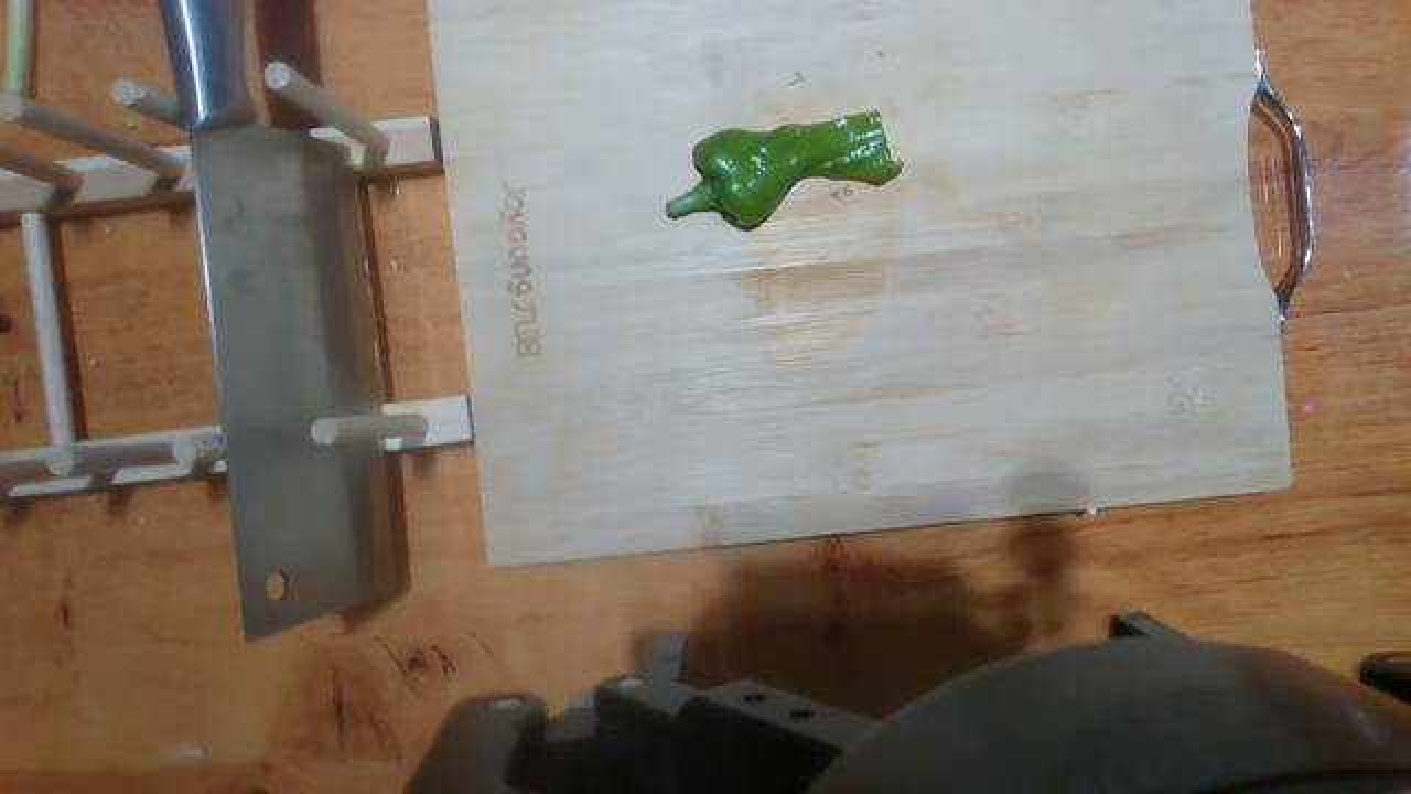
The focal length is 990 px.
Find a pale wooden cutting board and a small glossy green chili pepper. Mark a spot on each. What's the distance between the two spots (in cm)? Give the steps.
Pale wooden cutting board: pixel (977, 342), depth ≈ 41.0 cm
Small glossy green chili pepper: pixel (752, 164), depth ≈ 38.9 cm
Offset across the image ≈ 11.6 cm
Depth offset = 41.0 − 38.9 = 2.1 cm
Total distance = √(offset across the image² + depth offset²) = √(11.6² + 2.1²) = 11.8 cm
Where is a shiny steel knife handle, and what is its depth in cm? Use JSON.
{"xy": [208, 91], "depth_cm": 32.9}
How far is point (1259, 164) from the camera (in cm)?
41.5
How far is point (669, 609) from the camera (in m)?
0.425
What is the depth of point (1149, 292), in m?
0.408
